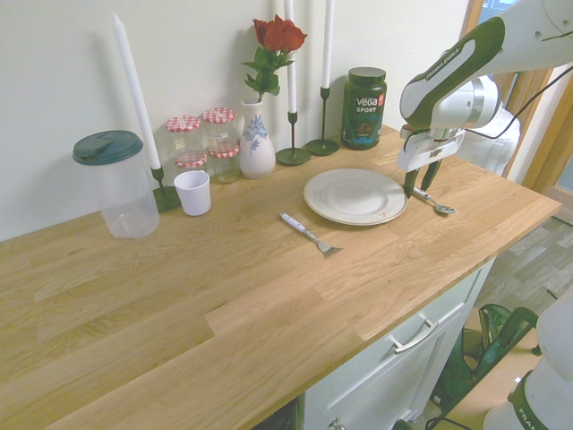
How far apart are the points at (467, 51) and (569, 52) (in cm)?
12.2
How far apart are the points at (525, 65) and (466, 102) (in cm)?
15.2
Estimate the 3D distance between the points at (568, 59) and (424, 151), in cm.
35.5
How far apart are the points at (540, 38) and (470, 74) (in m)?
0.097
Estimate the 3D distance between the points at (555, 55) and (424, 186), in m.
0.495
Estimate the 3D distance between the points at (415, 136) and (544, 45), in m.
0.334
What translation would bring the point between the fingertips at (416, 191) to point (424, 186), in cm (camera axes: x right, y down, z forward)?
2.5, -1.3, 1.1
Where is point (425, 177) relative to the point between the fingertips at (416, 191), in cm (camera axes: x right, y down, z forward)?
2.3, -3.5, -0.1
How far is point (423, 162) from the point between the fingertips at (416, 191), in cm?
11.6
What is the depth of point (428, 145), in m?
0.791
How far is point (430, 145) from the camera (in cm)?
80.0
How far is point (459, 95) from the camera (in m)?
0.630
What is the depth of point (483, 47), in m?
0.486
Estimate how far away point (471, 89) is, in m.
0.632
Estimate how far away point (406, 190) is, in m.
0.886
